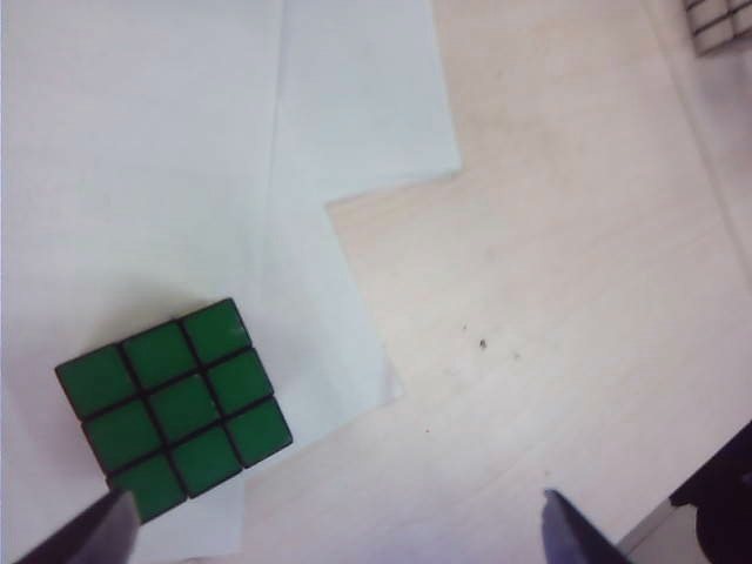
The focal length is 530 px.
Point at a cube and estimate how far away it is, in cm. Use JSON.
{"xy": [173, 402], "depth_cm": 17.3}
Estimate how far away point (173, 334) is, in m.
0.17
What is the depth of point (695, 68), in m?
0.38
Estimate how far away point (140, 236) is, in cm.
22.4
